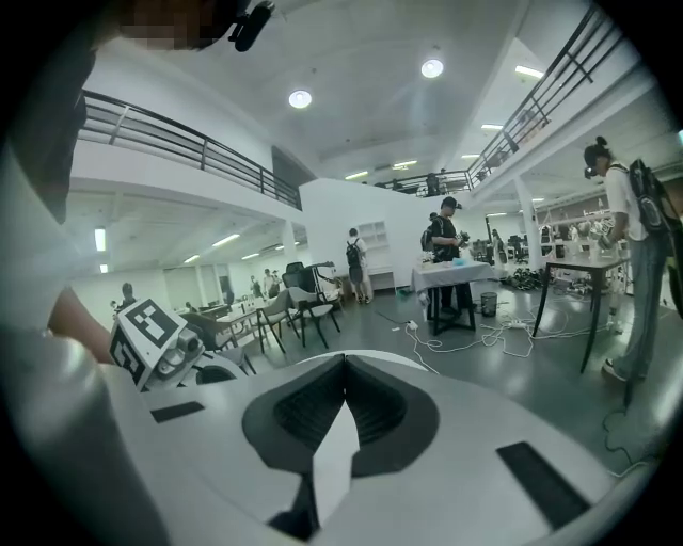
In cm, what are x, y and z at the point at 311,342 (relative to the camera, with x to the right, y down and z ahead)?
(-47.7, 98.9, 214.8)

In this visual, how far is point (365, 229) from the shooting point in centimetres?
433.2

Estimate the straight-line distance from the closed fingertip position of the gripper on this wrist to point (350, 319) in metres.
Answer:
2.860

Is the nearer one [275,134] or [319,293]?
[319,293]

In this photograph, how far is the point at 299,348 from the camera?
2031mm

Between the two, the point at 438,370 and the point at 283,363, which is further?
the point at 283,363

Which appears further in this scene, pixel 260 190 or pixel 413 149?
pixel 413 149

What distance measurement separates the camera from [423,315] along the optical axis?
239.2cm

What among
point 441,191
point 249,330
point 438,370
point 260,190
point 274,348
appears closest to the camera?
point 438,370

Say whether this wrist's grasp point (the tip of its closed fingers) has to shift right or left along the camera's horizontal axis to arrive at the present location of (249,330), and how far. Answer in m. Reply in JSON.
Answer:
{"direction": "left", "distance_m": 1.797}

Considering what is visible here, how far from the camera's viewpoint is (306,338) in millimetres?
2309

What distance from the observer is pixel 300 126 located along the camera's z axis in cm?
440.1

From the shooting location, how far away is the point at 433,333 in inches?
67.84

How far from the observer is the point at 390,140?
5760mm

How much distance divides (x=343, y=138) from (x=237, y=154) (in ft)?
15.243

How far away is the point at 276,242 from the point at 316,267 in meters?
3.506

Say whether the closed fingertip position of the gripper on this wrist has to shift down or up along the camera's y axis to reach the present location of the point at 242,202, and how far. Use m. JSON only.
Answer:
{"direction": "up", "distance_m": 1.437}

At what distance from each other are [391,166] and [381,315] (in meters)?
8.507

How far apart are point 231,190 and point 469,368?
4.116 metres

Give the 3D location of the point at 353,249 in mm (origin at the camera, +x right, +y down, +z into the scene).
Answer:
(207, -558, 3637)

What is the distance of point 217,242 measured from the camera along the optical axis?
156.56 inches

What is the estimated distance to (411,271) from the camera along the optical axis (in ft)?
13.978

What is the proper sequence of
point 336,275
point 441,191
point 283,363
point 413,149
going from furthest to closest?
1. point 413,149
2. point 441,191
3. point 336,275
4. point 283,363

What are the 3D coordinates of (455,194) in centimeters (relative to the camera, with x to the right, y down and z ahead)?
(414.3, -296.1, 497.6)

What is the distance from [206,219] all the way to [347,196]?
12.204 feet

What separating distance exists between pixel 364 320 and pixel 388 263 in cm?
215.5

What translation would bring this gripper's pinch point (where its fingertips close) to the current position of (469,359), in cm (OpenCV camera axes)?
(113.9, 73.8, 103.4)
